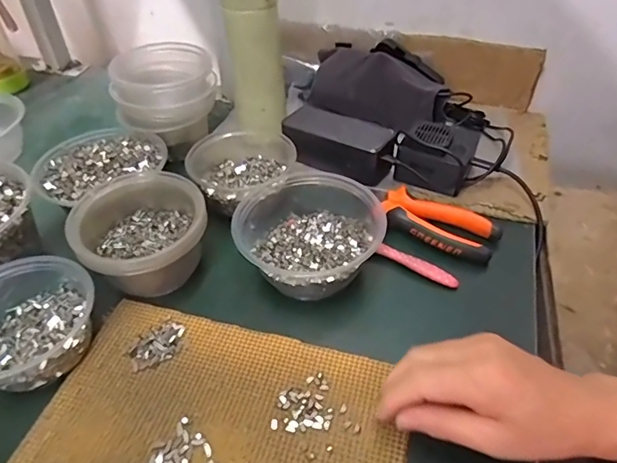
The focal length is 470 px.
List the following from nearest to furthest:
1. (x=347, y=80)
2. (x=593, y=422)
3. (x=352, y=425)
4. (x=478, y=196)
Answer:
(x=593, y=422) < (x=352, y=425) < (x=478, y=196) < (x=347, y=80)

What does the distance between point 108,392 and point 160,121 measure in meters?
0.293

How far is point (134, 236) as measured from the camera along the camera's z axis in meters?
0.437

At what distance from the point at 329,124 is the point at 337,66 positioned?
0.119 meters

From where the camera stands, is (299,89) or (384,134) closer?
(384,134)

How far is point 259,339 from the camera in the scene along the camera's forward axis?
15.44 inches

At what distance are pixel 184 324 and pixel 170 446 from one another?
0.102m

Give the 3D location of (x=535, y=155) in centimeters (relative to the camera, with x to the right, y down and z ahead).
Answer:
(27.6, -9.3, 56.6)

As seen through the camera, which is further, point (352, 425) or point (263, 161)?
point (263, 161)

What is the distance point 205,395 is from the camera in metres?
0.358

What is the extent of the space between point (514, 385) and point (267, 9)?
42.3cm

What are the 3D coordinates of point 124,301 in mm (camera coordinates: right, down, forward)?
(-166, 63, 423)

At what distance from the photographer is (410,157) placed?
0.508 metres

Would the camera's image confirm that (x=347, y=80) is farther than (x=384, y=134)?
Yes

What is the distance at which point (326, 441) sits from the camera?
32.8 centimetres

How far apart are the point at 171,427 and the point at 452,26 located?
591mm

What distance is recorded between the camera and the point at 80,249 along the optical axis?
38.0cm

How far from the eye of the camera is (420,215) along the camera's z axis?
489 millimetres

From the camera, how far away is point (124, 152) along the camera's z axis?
19.86 inches

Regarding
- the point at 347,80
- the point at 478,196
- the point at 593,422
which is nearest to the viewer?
the point at 593,422

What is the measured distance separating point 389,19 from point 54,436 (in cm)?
63.2

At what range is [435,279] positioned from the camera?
1.431 ft

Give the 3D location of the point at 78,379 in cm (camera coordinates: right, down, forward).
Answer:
(-18.2, 11.7, 36.9)
